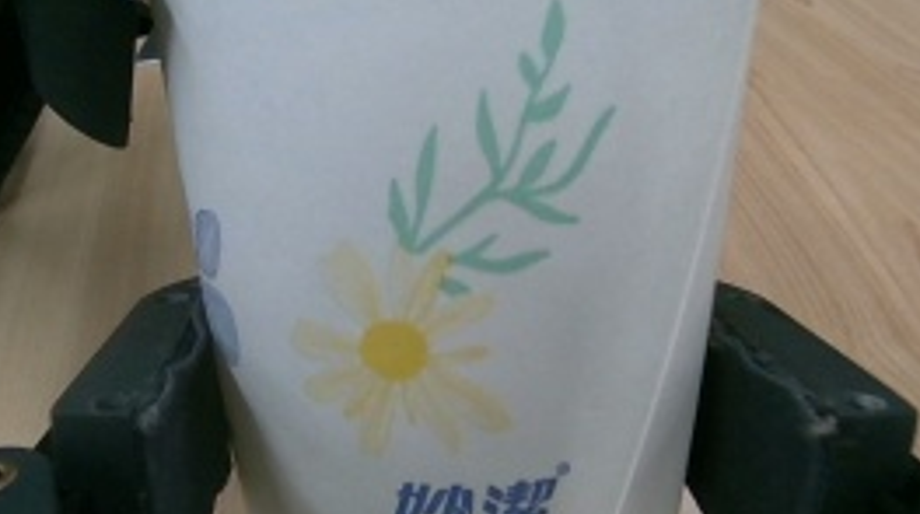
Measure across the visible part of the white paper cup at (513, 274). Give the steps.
Real span ≈ 5.0 cm
Edges: (204, 274), (711, 274)
Span in pixels = 711 − 204 = 507 px
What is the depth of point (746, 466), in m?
0.079
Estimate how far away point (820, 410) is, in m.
0.069
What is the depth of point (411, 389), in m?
0.073
